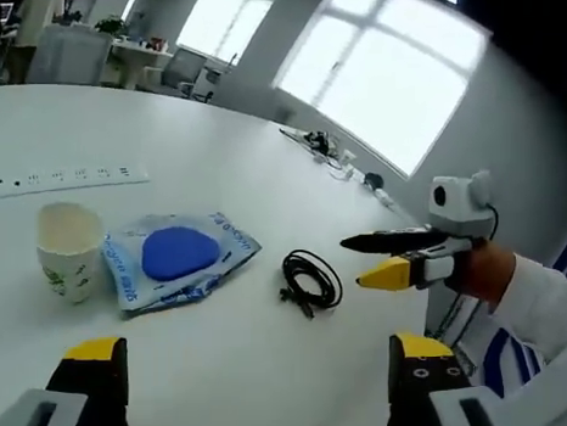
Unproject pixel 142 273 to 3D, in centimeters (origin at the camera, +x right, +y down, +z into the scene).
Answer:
(-15.6, 6.6, 24.9)

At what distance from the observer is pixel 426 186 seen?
193.5 cm

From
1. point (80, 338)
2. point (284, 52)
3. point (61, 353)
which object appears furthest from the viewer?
point (284, 52)

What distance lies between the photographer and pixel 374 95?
2098mm

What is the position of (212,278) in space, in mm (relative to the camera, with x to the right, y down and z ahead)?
(-86, 79, 296)

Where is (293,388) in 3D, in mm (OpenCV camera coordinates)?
(17, 198, 242)

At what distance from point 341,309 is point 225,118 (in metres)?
0.901

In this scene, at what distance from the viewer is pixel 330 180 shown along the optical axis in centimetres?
107.1

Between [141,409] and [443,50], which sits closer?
[141,409]

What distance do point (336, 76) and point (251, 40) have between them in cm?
123.1

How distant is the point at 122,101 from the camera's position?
635 mm

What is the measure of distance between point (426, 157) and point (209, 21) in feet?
11.602

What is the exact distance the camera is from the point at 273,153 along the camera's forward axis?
3.030 feet

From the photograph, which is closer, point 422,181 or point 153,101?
point 153,101

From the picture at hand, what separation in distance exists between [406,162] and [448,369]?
7.479 ft

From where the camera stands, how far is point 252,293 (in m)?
0.333

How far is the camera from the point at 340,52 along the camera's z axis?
217.8 cm

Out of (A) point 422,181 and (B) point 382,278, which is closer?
(B) point 382,278

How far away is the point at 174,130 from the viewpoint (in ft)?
2.099

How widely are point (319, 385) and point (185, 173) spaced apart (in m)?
0.446

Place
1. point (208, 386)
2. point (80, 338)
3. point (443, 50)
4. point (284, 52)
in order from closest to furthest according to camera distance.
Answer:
point (80, 338) < point (208, 386) < point (443, 50) < point (284, 52)

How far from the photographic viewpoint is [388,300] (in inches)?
20.61

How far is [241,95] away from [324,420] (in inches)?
122.28
